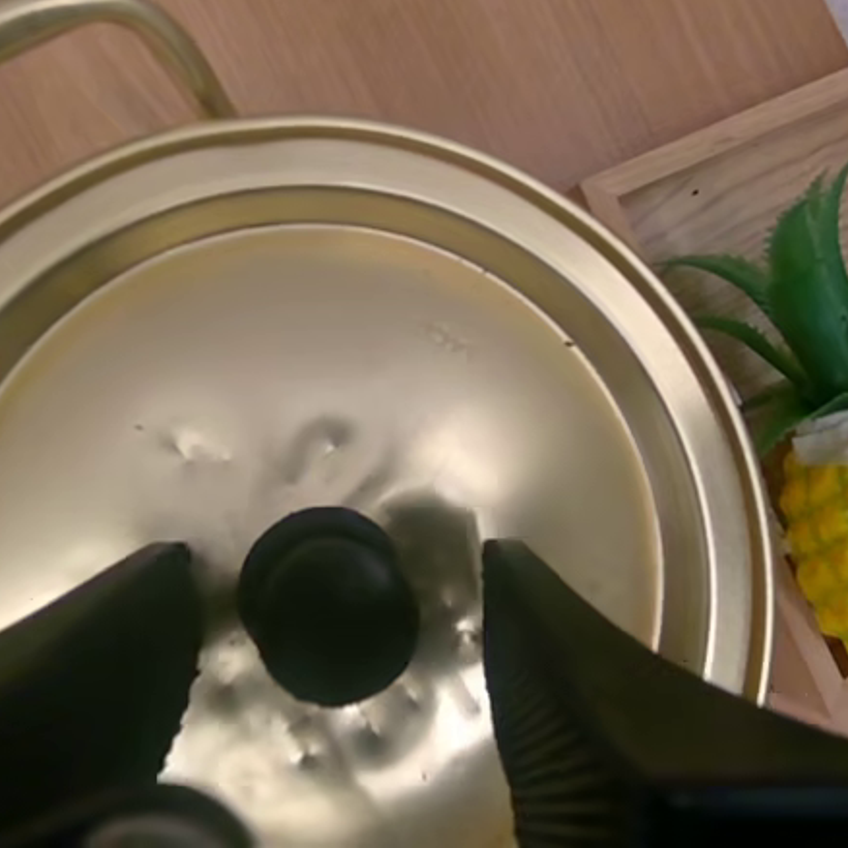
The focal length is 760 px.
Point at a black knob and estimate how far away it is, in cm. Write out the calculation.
Location: (330, 605)
Endpoints: (285, 516), (373, 693)
Span in pixels = sqrt((373 - 285)^2 + (693 - 516)^2) = 198 px
Actual span: about 2.9 cm
Distance = focal length * actual span / span in pixels = 760 * 2.9 / 198 = 11.1 cm
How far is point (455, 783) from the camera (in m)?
0.132
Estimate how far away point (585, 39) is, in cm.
23.2
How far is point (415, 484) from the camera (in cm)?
13.7
